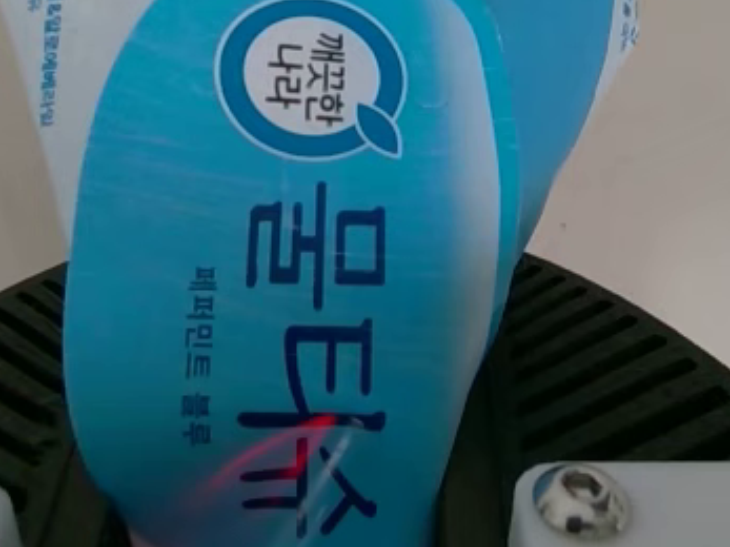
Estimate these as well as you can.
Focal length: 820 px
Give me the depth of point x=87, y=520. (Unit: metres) Roughly 0.078 metres
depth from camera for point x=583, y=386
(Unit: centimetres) Roughly 9.2 centimetres
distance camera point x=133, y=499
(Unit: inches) Roughly 3.3 inches
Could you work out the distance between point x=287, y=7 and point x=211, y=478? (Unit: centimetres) Roughly 4.8 centimetres
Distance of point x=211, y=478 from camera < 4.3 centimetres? No
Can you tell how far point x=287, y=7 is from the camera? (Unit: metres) Roughly 0.081 metres
